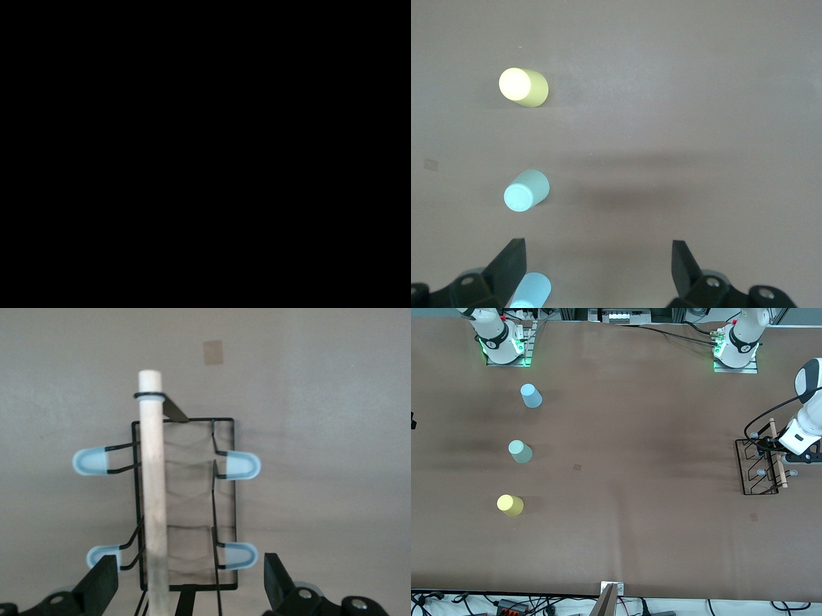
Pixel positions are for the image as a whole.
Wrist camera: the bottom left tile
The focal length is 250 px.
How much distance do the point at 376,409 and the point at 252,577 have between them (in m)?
0.27

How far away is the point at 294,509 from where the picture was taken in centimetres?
32.7

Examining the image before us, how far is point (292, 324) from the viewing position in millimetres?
307

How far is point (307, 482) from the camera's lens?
1.061 ft

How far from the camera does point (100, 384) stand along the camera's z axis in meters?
0.32

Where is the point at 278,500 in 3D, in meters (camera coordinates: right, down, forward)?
(0.092, 0.047, 0.326)

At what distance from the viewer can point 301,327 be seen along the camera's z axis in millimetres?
307

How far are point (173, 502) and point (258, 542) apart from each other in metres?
0.13

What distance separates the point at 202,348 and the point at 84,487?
240 millimetres

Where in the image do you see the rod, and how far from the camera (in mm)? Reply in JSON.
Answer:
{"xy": [153, 488], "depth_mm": 155}

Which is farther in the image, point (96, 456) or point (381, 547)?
point (381, 547)

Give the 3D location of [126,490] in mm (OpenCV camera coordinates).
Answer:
(-109, 34, 332)

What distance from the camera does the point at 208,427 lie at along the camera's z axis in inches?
12.64

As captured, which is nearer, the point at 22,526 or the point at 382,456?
the point at 382,456

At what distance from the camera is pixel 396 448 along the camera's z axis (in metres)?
0.32

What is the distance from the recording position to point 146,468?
0.507ft

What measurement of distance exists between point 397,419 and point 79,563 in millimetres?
463
